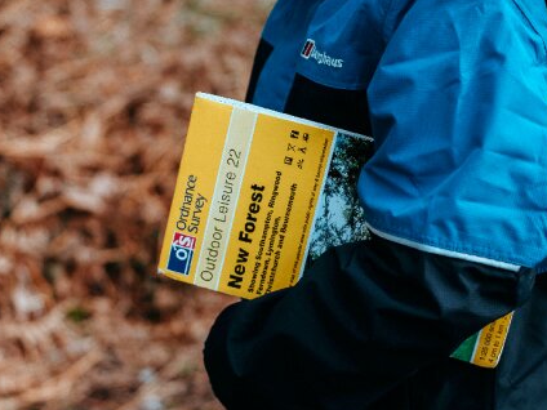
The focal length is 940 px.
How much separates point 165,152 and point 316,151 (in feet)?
8.97

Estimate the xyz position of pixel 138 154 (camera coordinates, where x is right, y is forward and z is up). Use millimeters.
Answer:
(-612, 4233, 231)

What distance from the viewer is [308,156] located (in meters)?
1.55

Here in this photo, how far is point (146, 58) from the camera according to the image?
4835 millimetres

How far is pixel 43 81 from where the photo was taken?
466 centimetres

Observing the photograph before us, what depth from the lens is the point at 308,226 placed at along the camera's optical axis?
5.16 ft

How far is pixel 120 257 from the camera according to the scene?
3.94 metres

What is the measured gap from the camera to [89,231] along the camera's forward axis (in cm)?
400

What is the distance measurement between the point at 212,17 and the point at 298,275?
3711 millimetres

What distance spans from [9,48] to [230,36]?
45.4 inches

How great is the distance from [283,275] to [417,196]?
0.34 meters

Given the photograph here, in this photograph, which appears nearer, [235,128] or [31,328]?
[235,128]

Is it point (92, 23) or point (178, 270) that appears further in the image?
point (92, 23)

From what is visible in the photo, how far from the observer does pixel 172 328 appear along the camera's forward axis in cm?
384

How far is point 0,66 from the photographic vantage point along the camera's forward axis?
4694 millimetres

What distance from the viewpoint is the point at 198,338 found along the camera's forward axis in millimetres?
3805

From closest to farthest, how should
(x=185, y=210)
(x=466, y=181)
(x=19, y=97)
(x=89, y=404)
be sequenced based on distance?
(x=466, y=181) → (x=185, y=210) → (x=89, y=404) → (x=19, y=97)

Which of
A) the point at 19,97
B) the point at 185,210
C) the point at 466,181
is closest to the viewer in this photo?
the point at 466,181

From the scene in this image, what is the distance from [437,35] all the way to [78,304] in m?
2.83

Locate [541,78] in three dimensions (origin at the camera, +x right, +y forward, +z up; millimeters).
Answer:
(394, 1403, 188)

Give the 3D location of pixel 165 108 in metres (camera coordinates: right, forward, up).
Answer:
(-0.52, 4.48, 0.46)

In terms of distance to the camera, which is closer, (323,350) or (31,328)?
(323,350)

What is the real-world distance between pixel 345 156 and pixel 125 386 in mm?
2311
